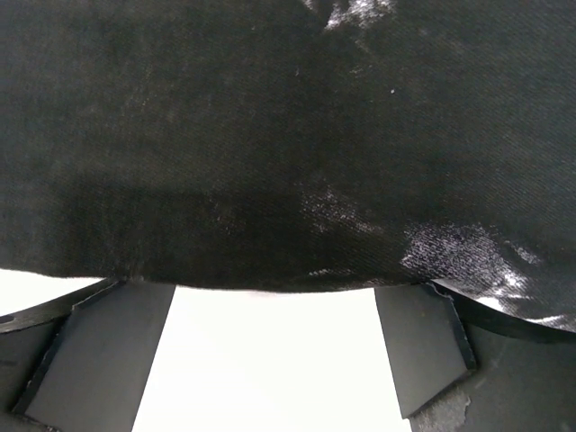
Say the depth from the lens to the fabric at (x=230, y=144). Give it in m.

~0.110 m.

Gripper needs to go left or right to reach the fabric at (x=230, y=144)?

Left.

